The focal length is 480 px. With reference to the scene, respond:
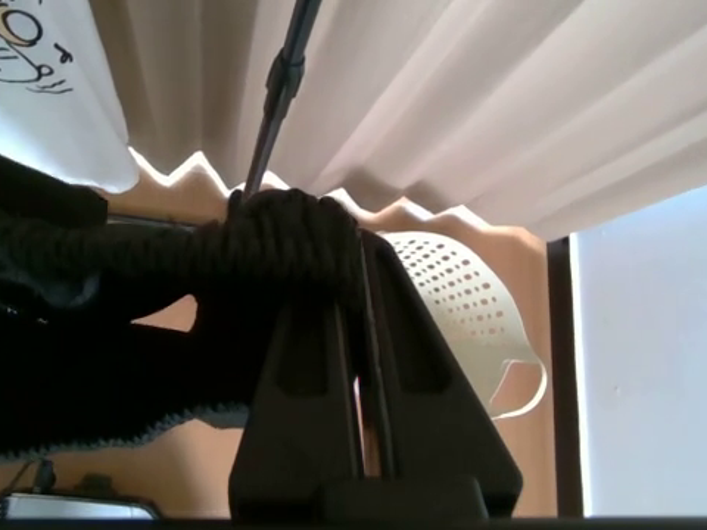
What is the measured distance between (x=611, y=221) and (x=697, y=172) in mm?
286

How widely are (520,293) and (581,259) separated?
19.2 cm

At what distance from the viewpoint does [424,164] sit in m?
1.078

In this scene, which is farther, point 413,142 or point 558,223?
point 558,223

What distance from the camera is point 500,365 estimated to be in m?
1.086

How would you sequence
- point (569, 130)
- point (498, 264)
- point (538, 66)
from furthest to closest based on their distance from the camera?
point (498, 264) → point (569, 130) → point (538, 66)

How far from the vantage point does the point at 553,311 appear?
152.4 cm

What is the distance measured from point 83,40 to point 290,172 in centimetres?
69.5

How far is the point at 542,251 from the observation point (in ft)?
5.193

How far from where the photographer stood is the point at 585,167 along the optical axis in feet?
3.615

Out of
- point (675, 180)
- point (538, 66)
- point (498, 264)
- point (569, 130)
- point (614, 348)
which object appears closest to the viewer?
point (538, 66)

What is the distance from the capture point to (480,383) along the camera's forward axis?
109.9 cm

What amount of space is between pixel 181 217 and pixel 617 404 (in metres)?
1.218

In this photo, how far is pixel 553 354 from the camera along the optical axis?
4.892 ft

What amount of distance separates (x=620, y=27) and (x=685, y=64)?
0.518 ft

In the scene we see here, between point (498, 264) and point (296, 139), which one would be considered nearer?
point (296, 139)

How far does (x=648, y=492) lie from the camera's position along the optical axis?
1.166 metres

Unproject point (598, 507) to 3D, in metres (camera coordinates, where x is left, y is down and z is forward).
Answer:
(-0.631, 0.627, 1.290)

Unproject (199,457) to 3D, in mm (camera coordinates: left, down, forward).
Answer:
(358, 448, 1088)

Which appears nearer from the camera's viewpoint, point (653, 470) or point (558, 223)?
point (653, 470)

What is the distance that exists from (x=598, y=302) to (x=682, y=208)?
322 millimetres

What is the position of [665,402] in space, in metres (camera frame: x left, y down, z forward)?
(-0.713, 0.317, 1.162)

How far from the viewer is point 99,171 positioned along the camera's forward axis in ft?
2.582
